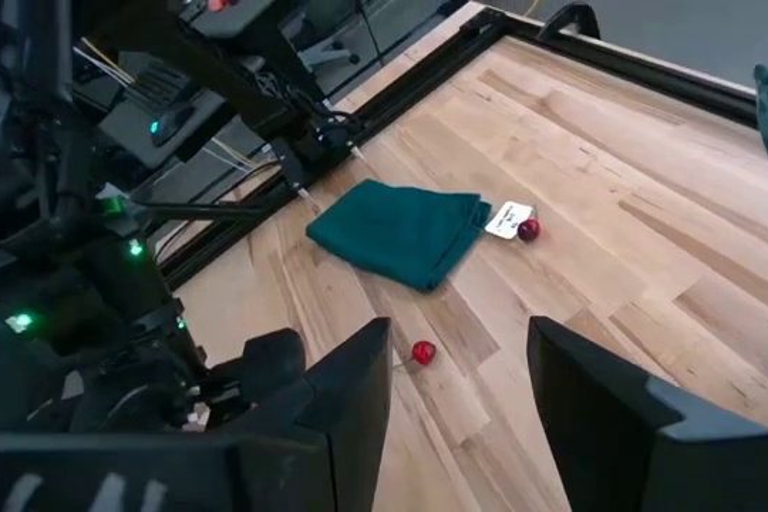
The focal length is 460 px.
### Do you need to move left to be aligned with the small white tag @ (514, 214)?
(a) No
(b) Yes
(a)

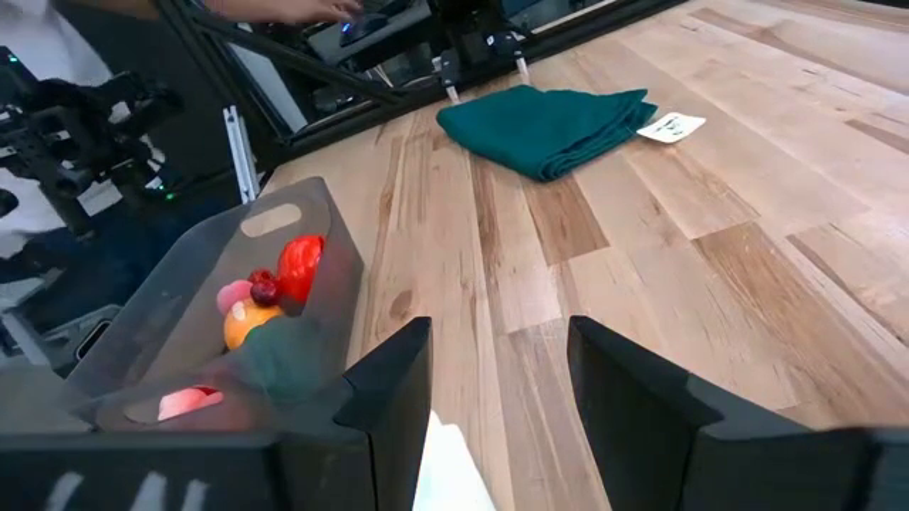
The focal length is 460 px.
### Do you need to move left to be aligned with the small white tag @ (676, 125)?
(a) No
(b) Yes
(a)

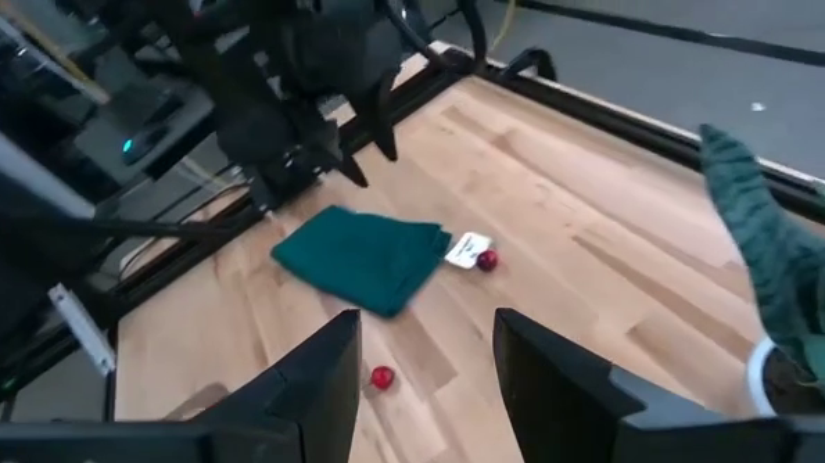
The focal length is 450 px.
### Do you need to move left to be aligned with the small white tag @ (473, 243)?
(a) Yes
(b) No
(b)

